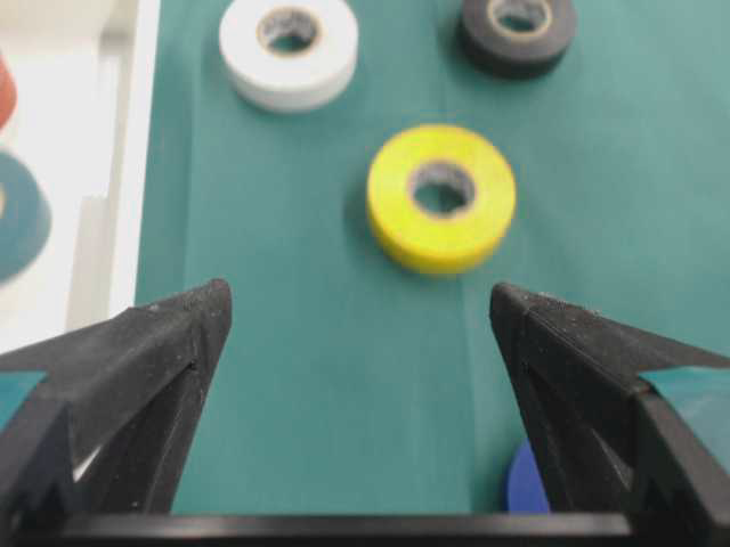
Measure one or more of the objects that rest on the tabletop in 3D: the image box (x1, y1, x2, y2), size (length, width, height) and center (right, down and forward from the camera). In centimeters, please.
1. yellow tape roll: [367, 125, 517, 276]; [7.7, 7.2, 1.9]; [3.7, -3.7, 36.9] cm

